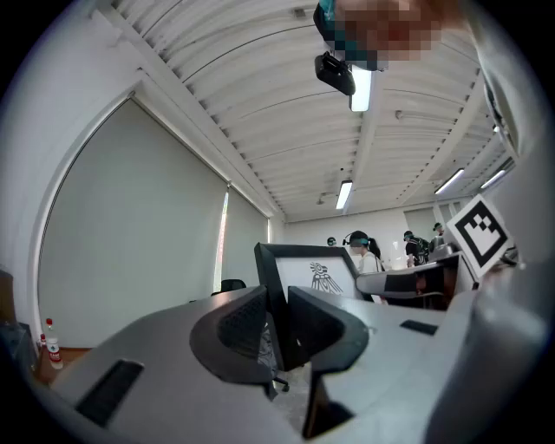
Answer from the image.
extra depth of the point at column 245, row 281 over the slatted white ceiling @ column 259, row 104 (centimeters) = 98
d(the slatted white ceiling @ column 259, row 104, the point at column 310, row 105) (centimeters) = 63
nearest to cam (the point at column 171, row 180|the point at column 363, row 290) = point at column 363, row 290
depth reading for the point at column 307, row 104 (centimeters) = 127
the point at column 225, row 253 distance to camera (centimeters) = 187
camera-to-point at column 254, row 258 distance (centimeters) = 270
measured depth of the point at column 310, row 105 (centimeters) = 128
